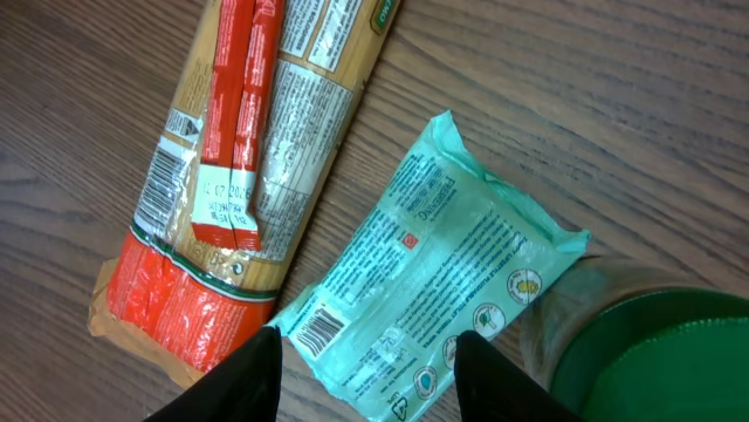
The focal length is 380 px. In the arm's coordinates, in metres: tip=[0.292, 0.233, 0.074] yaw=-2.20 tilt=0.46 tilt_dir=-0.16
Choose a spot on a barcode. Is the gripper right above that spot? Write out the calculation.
Barcode: pixel (318, 332)
Going straight down, the gripper lands at: (403, 294)
Gap right in the picture ≈ -0.037 m
Gap up in the picture ≈ -0.019 m
Picture right, in the arm's axes = (cos(yaw), sin(yaw)) = (cos(-2.20), sin(-2.20)) = (-0.589, -0.808)
Picture up, in the arm's axes = (-sin(yaw), cos(yaw)) = (0.808, -0.589)
Move = gap right × picture right + gap up × picture up = -0.037 × (-0.589, -0.808) + (-0.019) × (0.808, -0.589) = (0.006, 0.041) m
Target = tip + move = (0.292, 0.233) + (0.006, 0.041) = (0.298, 0.274) m
Distance to move = √(0.006² + 0.041²) = 0.041 m
Lined up (within 0.02 m)? 0.041 ≥ 0.02, so no
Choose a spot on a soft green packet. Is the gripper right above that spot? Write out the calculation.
Soft green packet: pixel (459, 251)
Going straight down, the gripper lands at: (403, 294)
Gap right in the picture ≈ 0.021 m
Gap up in the picture ≈ 0.018 m
Picture right, in the arm's axes = (cos(yaw), sin(yaw)) = (cos(-2.20), sin(-2.20)) = (-0.589, -0.808)
Picture up, in the arm's axes = (-sin(yaw), cos(yaw)) = (0.808, -0.589)
Move = gap right × picture right + gap up × picture up = 0.021 × (-0.589, -0.808) + 0.018 × (0.808, -0.589) = (0.002, -0.028) m
Target = tip + move = (0.292, 0.233) + (0.002, -0.028) = (0.294, 0.205) m
Distance to move = √(0.002² + (-0.028)²) = 0.028 m
Lined up (within 0.02 m)? 0.028 ≥ 0.02, so no
